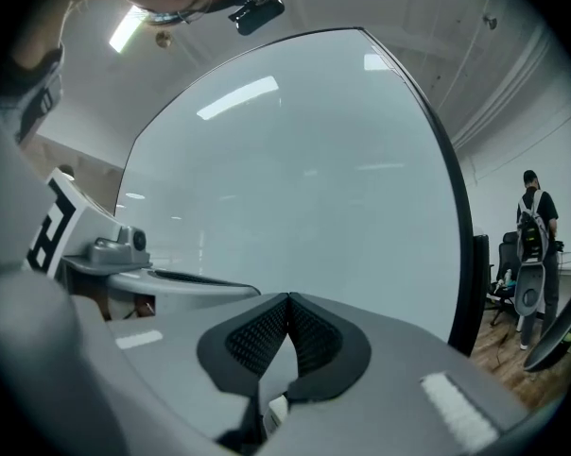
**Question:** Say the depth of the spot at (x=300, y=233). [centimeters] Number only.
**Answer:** 16.4

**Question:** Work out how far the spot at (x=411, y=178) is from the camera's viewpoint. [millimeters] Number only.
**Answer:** 120

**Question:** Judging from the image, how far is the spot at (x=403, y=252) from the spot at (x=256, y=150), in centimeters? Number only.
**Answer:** 23.5

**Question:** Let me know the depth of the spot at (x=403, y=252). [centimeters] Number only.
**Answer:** 11.9

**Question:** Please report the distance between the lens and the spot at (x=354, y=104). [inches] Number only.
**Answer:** 5.9

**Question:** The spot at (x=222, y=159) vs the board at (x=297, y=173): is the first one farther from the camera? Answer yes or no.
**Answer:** yes

